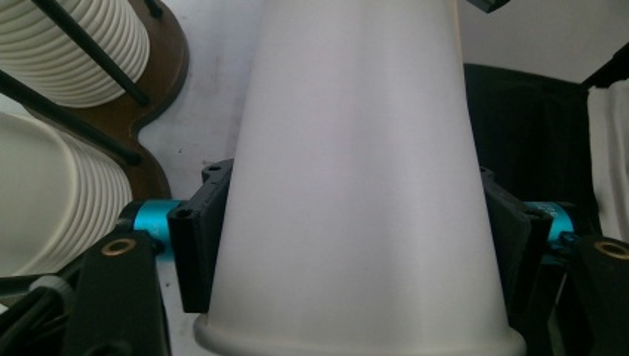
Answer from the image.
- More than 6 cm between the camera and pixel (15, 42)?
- Yes
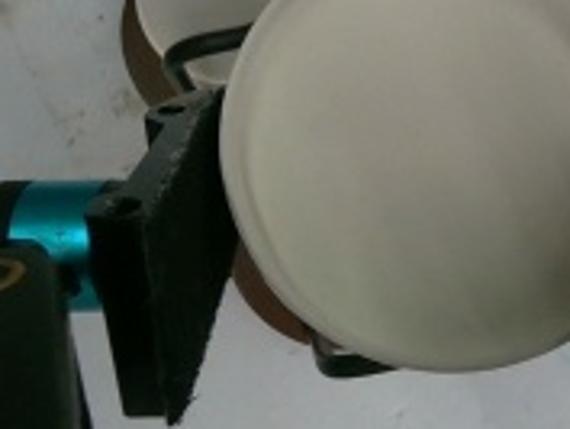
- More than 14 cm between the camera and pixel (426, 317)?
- No
